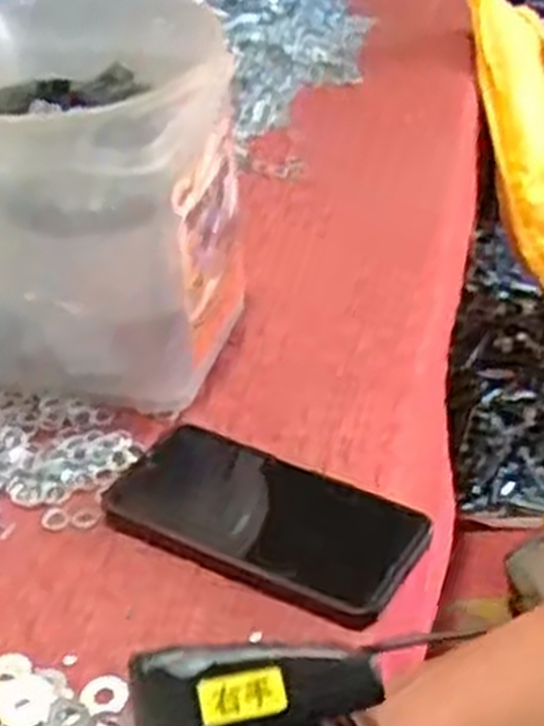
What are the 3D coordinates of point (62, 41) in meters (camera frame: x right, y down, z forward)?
(-0.128, -0.196, 0.727)

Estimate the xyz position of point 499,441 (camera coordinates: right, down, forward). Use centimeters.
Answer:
(25.0, 8.6, 118.1)

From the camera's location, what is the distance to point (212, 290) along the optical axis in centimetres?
66.5

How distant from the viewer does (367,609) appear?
1.709ft

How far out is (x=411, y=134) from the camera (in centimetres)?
88.4

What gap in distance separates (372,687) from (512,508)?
0.875 metres

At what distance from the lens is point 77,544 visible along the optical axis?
22.98 inches

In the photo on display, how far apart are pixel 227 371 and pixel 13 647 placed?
0.732 feet

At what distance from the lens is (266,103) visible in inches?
37.53

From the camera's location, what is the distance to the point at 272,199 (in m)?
0.843

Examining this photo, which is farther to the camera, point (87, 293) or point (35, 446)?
point (87, 293)

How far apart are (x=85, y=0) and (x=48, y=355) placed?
0.216 m

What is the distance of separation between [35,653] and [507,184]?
64.6 cm

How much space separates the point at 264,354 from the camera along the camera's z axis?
2.284 ft

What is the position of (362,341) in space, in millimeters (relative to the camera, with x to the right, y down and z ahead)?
(58, -14, 700)

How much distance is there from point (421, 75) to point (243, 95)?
157mm

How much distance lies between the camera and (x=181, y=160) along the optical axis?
59.4 centimetres

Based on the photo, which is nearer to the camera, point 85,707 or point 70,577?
point 85,707

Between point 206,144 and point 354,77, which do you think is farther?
point 354,77

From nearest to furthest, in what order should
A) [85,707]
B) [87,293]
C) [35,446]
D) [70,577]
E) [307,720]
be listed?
1. [307,720]
2. [85,707]
3. [70,577]
4. [35,446]
5. [87,293]

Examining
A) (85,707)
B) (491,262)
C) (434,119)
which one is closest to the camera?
(85,707)

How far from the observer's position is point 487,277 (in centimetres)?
151.2

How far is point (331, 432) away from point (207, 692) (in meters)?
0.346
